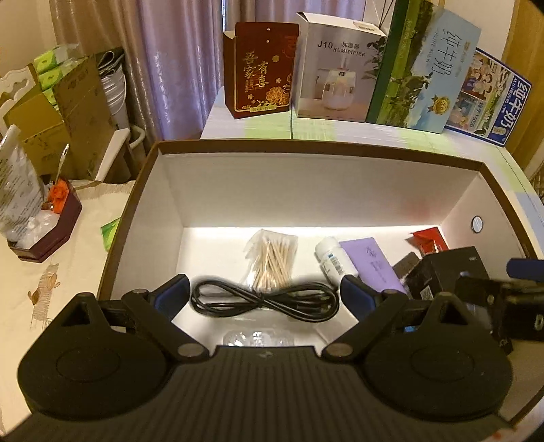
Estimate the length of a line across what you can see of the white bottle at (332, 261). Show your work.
Actual span: about 2.9 cm
Edge pixels: (321, 268), (346, 253)
Span in pixels = sqrt((346 - 321)^2 + (268 - 253)^2) = 29 px
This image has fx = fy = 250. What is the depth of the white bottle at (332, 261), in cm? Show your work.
Depth = focal length * actual span / span in pixels = 250 * 2.9 / 29 = 25.0 cm
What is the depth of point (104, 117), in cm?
89.0
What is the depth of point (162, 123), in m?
1.386
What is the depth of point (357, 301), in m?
0.116
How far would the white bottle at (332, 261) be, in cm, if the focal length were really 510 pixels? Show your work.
Depth = focal length * actual span / span in pixels = 510 * 2.9 / 29 = 51.0 cm
